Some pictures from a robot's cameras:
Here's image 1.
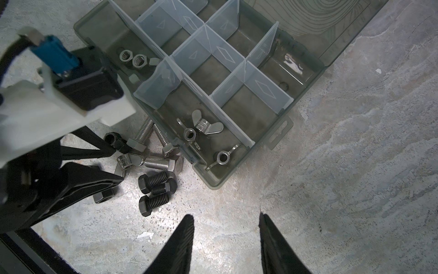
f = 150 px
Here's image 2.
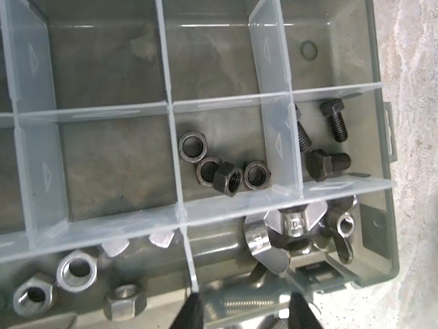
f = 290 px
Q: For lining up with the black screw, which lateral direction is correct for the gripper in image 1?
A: Left
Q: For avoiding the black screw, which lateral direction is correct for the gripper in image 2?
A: Left
